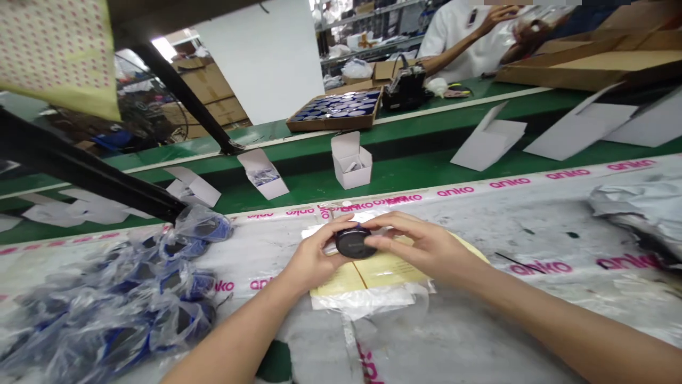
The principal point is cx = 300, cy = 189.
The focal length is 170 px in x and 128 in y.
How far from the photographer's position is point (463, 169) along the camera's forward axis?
1.243ft

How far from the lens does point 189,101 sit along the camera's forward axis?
1.682 ft

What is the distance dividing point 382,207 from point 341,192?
107mm

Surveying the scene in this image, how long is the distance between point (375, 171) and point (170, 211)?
1.588 ft

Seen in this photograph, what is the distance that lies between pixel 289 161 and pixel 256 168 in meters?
0.14

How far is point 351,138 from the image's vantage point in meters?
0.34

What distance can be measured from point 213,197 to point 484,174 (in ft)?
2.13

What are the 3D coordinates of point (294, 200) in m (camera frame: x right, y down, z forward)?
(-0.015, 0.037, 0.417)

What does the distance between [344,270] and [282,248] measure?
117mm

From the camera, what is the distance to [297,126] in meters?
0.65

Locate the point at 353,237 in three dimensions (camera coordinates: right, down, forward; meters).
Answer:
(0.076, 0.091, 0.240)

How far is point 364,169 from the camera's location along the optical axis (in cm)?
37.1

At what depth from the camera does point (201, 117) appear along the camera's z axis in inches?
21.89

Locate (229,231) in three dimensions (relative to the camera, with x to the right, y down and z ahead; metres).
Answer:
(-0.150, 0.117, 0.352)

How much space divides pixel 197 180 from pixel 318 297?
1.348 ft

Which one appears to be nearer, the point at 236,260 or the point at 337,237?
the point at 337,237

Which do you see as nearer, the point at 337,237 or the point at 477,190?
the point at 337,237

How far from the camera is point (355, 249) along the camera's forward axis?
0.793 feet

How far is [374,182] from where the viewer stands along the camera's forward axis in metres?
0.41

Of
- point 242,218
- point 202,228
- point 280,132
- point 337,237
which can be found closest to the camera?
point 337,237

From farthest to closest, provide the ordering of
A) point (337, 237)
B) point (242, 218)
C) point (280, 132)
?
1. point (280, 132)
2. point (242, 218)
3. point (337, 237)

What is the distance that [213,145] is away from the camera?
82.9cm

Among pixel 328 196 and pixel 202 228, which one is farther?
pixel 328 196
